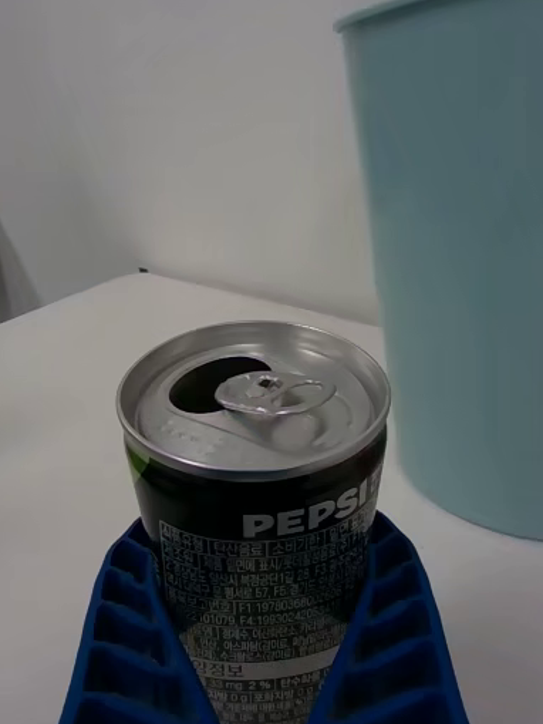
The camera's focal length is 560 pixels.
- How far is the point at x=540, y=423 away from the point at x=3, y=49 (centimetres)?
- 97.4 cm
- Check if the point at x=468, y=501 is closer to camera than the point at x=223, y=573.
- No
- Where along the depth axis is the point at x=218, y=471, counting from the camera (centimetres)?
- 9.5 cm
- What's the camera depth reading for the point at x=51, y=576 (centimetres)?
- 28.6 cm
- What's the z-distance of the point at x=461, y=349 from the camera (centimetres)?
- 22.9 cm
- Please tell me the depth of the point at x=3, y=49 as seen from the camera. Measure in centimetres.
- 85.6 cm
